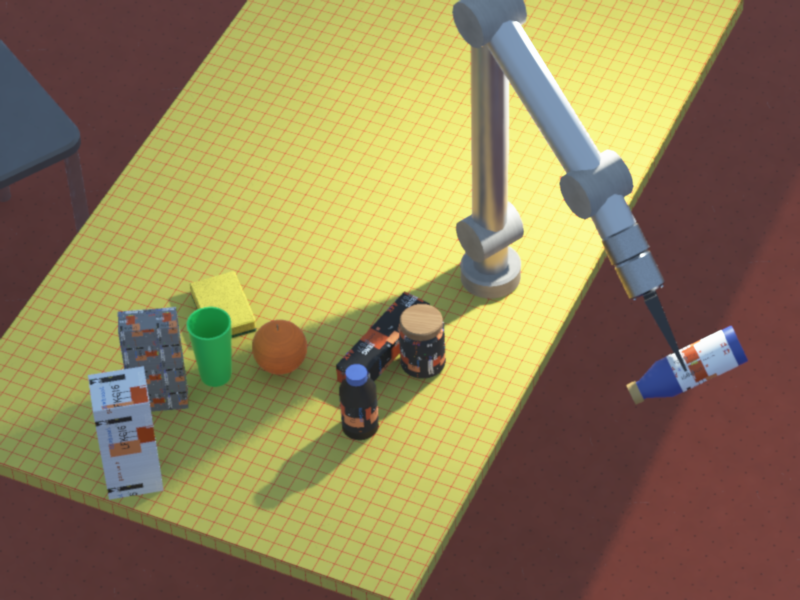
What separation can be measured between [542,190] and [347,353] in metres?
0.471

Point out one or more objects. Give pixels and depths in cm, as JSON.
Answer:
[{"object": "bottle", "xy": [697, 365], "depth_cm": 381.9}, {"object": "sponge", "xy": [225, 299], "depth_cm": 418.1}]

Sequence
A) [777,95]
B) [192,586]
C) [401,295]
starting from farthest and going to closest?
[777,95]
[192,586]
[401,295]

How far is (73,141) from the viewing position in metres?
4.984

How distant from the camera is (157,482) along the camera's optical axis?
395.3cm

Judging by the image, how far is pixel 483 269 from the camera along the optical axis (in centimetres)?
417.5

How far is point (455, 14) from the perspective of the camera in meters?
3.822

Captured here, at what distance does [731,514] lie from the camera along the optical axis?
4935 millimetres

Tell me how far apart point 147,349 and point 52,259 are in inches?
58.86

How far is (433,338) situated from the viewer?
403.4cm

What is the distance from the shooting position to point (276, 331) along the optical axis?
4066 millimetres

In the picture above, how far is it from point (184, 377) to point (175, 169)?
49.6 cm

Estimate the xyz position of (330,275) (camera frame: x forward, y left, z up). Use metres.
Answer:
(4.241, 0.106, 0.037)

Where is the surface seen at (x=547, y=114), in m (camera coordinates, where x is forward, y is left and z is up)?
(3.806, -0.201, 0.253)

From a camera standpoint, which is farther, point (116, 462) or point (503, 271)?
point (503, 271)

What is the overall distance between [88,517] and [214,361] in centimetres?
102.6

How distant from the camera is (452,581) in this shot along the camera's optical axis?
4.859m
